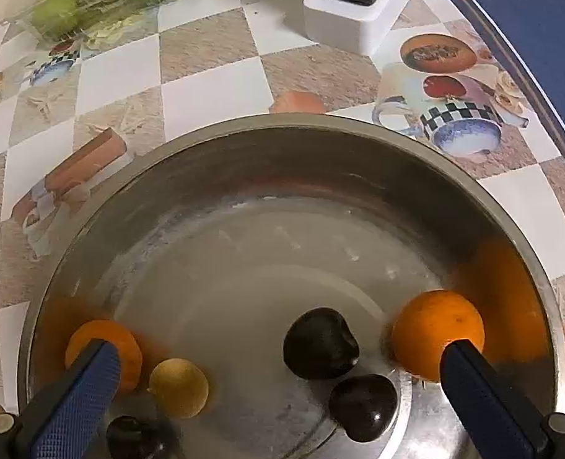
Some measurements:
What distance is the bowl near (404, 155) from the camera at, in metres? about 0.151m
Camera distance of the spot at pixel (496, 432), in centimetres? about 6.9cm
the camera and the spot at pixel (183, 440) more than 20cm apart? no
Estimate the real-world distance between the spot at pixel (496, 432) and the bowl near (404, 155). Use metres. about 0.113m
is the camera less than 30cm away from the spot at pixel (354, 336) yes
